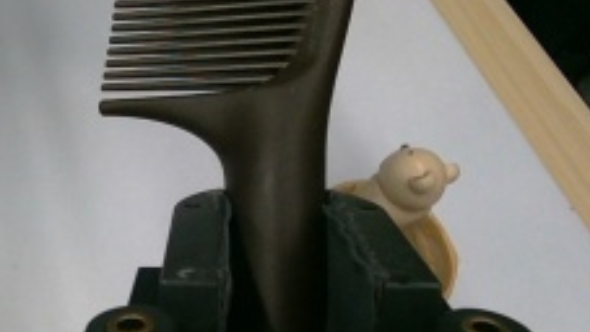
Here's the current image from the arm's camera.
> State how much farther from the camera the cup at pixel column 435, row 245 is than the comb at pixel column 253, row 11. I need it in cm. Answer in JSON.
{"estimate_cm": 15.6}
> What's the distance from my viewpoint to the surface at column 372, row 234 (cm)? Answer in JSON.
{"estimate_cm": 8.4}
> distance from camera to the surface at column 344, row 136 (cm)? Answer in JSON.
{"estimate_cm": 36.1}
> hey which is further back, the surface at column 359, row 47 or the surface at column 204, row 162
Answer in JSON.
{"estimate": "surface at column 359, row 47"}
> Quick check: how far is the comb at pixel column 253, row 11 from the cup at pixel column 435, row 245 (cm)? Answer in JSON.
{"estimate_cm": 17.9}
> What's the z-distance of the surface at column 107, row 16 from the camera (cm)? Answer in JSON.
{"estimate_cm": 36.4}
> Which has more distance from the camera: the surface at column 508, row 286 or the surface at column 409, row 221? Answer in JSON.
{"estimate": "surface at column 508, row 286"}
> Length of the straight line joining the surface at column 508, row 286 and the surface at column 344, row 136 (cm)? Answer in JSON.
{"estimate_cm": 12.8}
